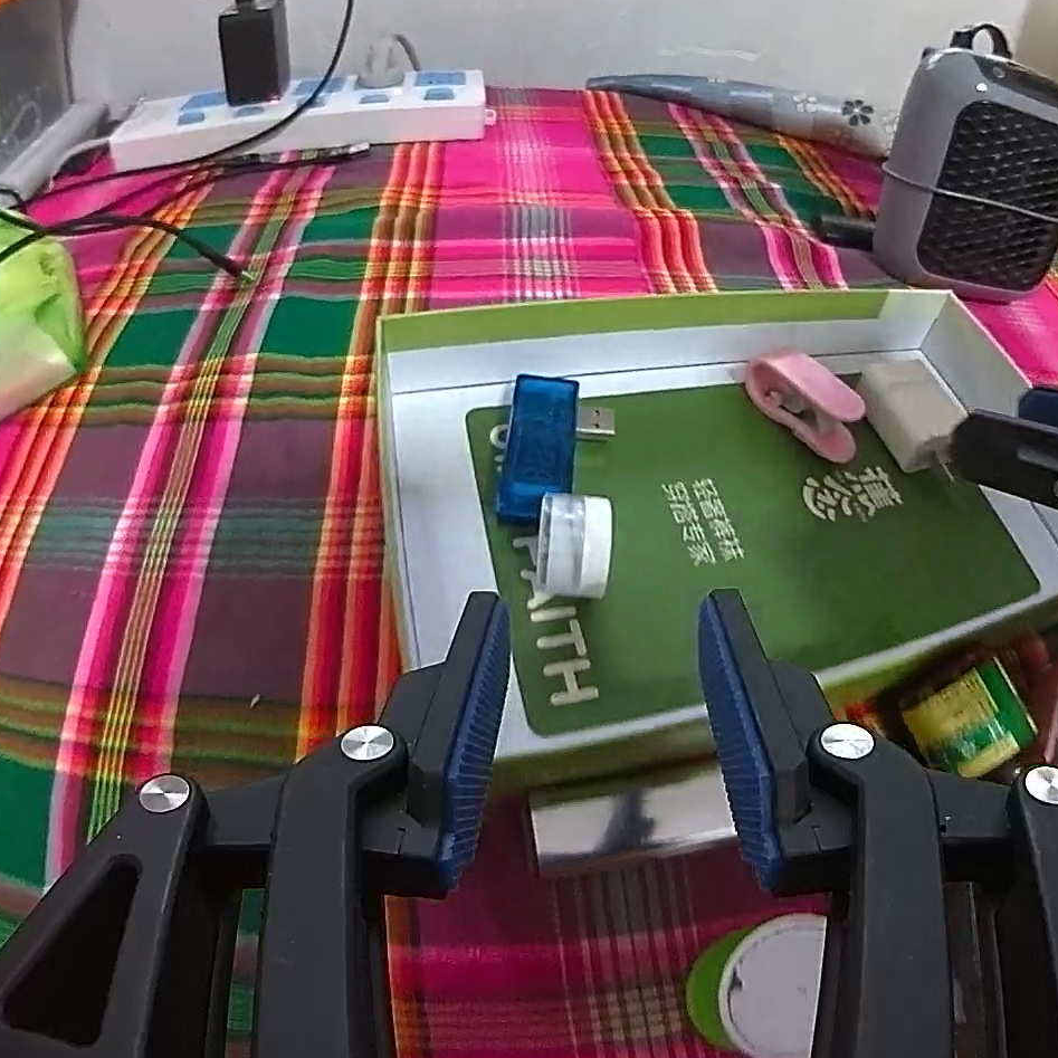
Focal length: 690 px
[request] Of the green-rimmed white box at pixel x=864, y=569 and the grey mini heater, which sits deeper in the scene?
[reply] the grey mini heater
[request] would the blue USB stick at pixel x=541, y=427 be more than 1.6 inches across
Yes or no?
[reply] no
